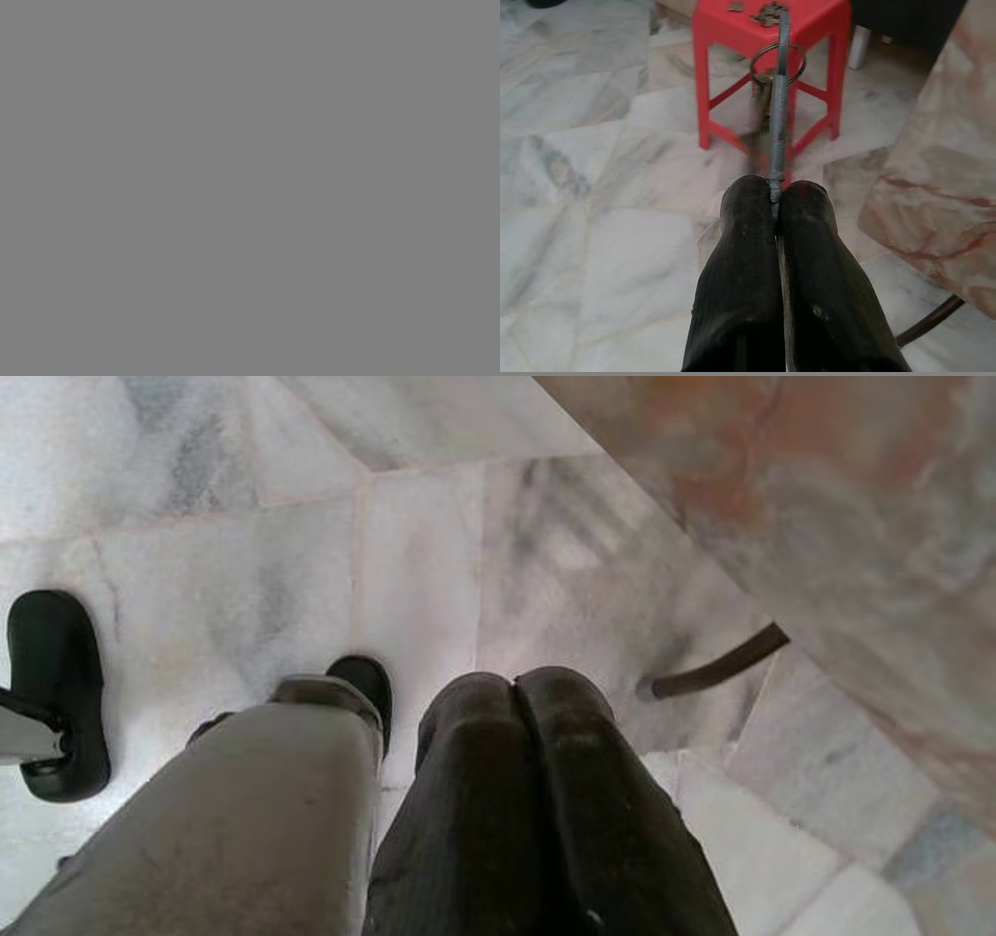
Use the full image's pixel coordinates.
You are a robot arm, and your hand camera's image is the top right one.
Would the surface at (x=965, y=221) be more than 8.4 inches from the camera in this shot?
Yep
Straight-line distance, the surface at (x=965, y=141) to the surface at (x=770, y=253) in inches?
13.6 inches
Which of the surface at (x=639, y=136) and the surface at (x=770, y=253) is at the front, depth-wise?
The surface at (x=770, y=253)
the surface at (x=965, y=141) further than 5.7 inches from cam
Yep
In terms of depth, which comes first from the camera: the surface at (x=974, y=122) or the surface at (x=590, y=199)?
The surface at (x=974, y=122)
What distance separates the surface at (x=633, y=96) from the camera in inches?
46.6 inches
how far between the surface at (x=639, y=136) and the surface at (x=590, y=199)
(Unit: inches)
10.5 inches
